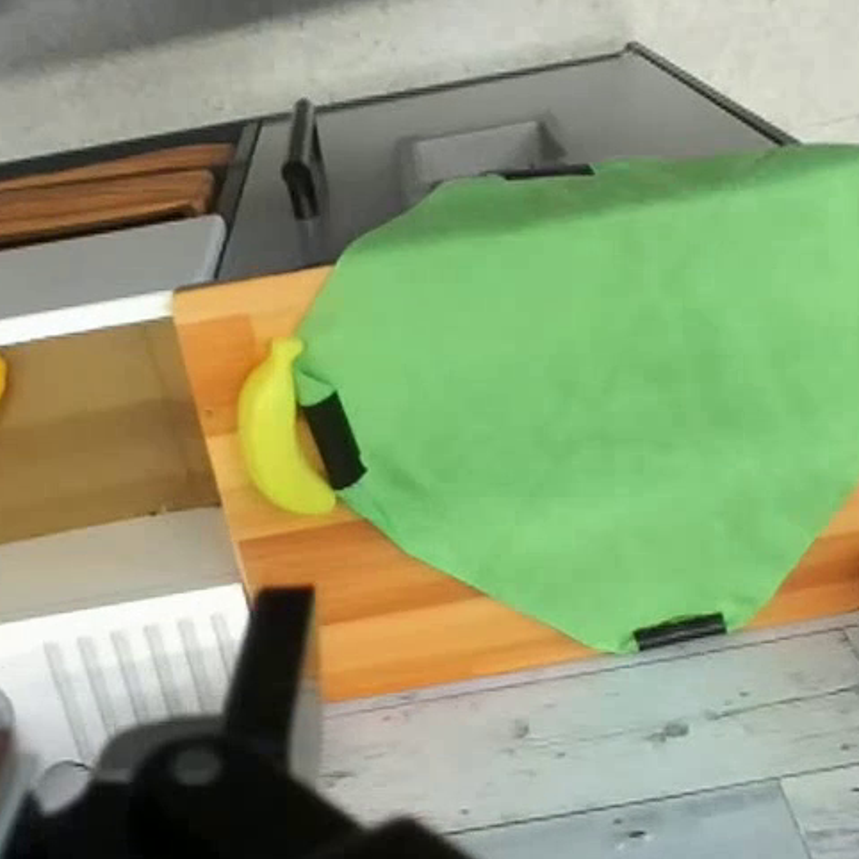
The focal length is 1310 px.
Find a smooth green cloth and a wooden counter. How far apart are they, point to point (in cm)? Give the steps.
Smooth green cloth: pixel (637, 378), depth: about 67.1 cm
Wooden counter: pixel (423, 619), depth: about 71.7 cm
Gap across the image: about 17.0 cm
Depth gap = 71.7 - 67.1 = 4.6 cm
Distance = sqrt(gap across the image^2 + depth gap^2) = sqrt(17.0^2 + 4.6^2) = 17.6 cm
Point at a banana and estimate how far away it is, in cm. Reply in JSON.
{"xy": [271, 430], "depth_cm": 64.4}
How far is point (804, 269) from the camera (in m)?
0.656
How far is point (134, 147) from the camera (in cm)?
114.3
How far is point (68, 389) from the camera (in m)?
0.738
